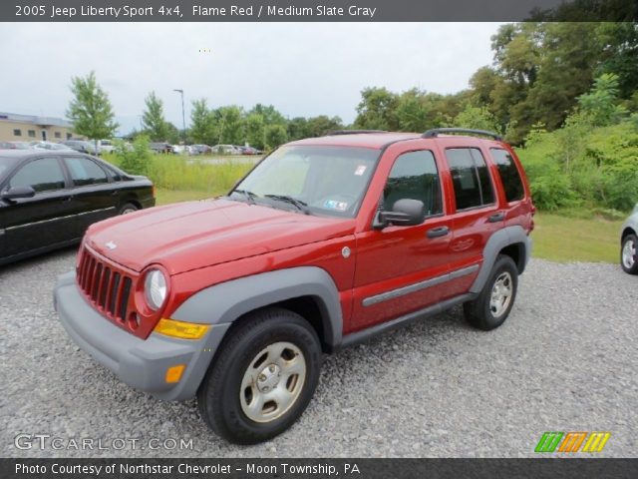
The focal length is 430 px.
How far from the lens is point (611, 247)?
912cm

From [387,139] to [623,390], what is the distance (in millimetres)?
2895

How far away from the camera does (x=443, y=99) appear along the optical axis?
56.2m

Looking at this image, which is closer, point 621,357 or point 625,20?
point 621,357

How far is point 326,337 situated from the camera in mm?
3029

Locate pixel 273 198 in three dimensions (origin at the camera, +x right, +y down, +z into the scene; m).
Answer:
(-0.38, -0.35, 3.59)

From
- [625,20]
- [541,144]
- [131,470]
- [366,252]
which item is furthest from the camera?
[625,20]

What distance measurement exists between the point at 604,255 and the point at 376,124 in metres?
49.3

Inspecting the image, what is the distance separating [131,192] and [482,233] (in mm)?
6222

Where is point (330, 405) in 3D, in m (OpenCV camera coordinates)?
(0.09, 1.24, 3.19)

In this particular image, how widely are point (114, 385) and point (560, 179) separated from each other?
1268cm

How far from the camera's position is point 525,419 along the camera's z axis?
3.14m

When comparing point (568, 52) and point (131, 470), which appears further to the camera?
point (568, 52)

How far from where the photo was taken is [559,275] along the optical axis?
694 centimetres

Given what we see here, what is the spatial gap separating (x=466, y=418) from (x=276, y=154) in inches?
111

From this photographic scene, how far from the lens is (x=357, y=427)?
2967mm

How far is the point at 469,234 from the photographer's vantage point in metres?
3.95

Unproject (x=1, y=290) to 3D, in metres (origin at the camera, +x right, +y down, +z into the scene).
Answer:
(-3.89, 0.63, 5.25)

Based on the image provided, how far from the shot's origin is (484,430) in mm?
2990

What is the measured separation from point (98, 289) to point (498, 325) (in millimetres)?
3982

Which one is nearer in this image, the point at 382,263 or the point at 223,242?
the point at 223,242

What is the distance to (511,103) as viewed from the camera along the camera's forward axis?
46156 mm

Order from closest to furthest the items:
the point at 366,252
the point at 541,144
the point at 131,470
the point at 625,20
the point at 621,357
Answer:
the point at 131,470
the point at 366,252
the point at 621,357
the point at 541,144
the point at 625,20
